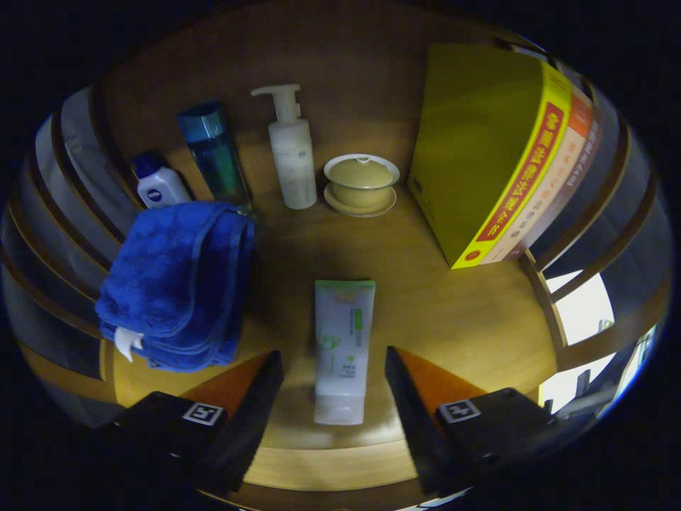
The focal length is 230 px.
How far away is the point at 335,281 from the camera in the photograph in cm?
21.1

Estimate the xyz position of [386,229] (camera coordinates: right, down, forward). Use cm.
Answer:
(5.5, -3.5, 27.1)

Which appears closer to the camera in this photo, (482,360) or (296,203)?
(482,360)

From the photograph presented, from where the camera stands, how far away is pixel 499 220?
17.1 cm

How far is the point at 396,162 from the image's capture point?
1.014 ft

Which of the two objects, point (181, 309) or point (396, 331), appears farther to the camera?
point (396, 331)

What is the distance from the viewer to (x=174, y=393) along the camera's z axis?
0.142 metres

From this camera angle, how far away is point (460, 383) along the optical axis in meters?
0.088

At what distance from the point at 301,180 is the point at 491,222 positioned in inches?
8.26

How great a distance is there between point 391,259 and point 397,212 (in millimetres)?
84

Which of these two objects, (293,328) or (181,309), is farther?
(293,328)

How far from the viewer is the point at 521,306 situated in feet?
0.661

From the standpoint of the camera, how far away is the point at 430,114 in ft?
0.673

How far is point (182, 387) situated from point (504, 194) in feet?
1.123

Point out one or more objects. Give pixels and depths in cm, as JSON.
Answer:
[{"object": "tall teal bottle", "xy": [216, 156], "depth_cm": 20.9}, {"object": "wooden countertop", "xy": [443, 305], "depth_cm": 20.9}, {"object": "saucer", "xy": [362, 211], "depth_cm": 26.9}, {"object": "white pump bottle", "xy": [292, 152], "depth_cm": 22.5}, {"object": "folded blue towel", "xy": [176, 284], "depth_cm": 14.3}, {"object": "big yellow box", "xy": [485, 149], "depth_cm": 14.2}]

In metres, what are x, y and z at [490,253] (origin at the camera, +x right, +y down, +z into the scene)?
(0.166, -0.004, 0.220)

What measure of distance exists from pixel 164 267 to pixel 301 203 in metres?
0.188

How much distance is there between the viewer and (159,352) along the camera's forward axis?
13.5cm
